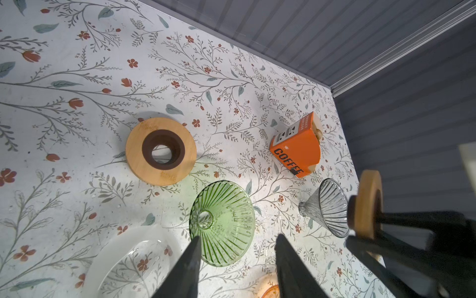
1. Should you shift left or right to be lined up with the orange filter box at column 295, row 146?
The orange filter box? right.
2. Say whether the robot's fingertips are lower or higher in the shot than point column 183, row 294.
The robot's fingertips are higher in the shot.
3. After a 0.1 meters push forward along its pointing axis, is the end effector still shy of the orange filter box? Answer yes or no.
yes
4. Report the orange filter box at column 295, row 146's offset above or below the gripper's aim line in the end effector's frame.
It's 0.071 meters down in the gripper's frame.
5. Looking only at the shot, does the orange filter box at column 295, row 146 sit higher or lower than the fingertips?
The orange filter box at column 295, row 146 is higher in the shot.
